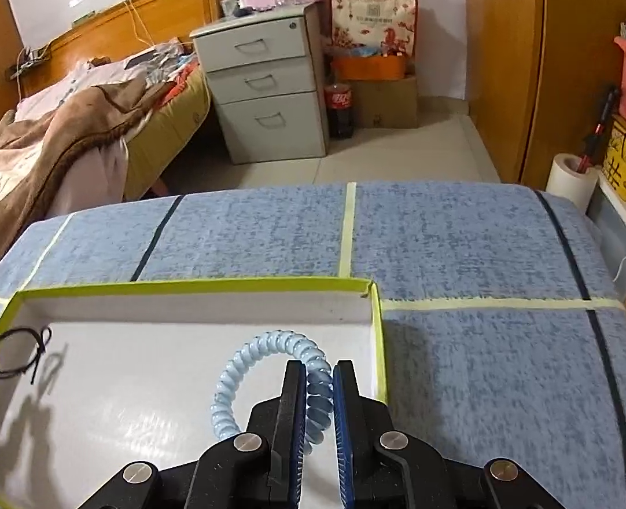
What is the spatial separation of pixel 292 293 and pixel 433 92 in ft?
5.241

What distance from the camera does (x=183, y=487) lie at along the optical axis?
5.9 centimetres

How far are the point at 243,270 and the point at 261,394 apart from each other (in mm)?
87

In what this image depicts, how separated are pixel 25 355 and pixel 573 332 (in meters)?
0.373

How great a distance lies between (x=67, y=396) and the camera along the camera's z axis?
0.173 metres

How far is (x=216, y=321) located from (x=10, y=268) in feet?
0.982

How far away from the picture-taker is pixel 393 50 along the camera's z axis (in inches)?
47.97

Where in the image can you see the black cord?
(24, 343)

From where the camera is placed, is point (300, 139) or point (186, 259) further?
point (300, 139)

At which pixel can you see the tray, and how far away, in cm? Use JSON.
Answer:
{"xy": [180, 289], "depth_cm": 18.8}

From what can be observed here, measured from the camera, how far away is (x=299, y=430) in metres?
0.077

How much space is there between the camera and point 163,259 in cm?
25.0

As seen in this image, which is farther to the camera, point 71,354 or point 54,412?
point 71,354

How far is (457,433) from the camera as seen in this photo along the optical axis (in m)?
0.135

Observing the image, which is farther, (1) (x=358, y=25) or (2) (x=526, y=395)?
(1) (x=358, y=25)

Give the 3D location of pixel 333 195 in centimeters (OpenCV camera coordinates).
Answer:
(1.6, -4.5, 26.9)

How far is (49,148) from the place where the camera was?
0.610 m

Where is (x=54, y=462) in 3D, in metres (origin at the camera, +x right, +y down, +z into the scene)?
(-0.153, 0.117, 0.140)

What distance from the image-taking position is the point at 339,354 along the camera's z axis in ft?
0.573
